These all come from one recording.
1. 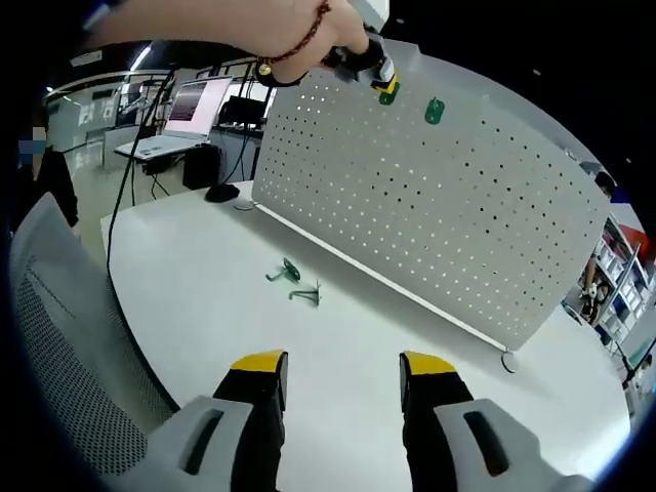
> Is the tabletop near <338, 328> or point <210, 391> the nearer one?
point <210, 391>
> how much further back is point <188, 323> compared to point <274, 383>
5.1 inches
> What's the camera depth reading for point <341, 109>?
13.0 inches
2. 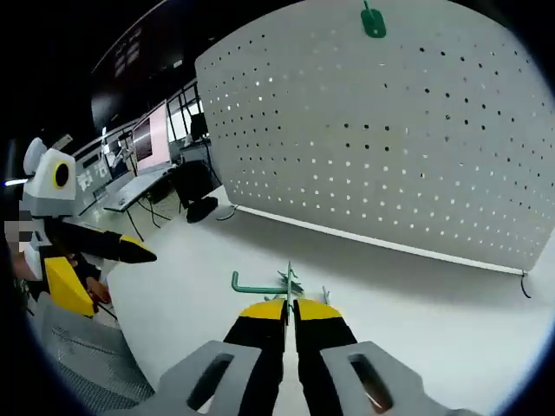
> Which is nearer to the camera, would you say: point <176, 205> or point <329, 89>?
point <329, 89>
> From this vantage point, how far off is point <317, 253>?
11.0 inches
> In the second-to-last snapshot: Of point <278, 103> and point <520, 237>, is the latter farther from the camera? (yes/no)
no
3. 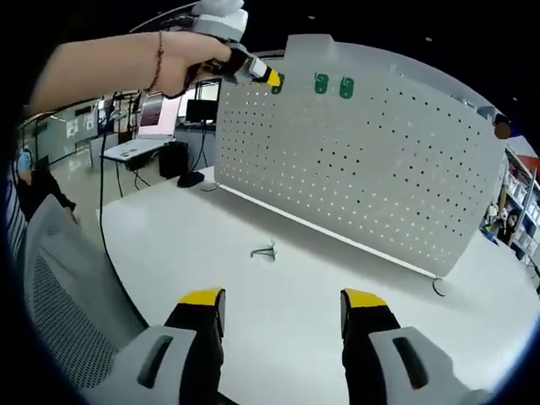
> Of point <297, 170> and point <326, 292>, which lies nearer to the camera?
point <326, 292>
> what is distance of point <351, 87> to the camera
10.2 inches
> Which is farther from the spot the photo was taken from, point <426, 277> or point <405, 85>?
point <426, 277>
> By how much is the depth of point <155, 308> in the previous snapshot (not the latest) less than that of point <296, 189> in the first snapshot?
8.8 inches
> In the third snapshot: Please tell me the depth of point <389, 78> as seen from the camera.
8.4 inches
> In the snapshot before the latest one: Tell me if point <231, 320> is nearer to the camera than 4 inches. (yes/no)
no
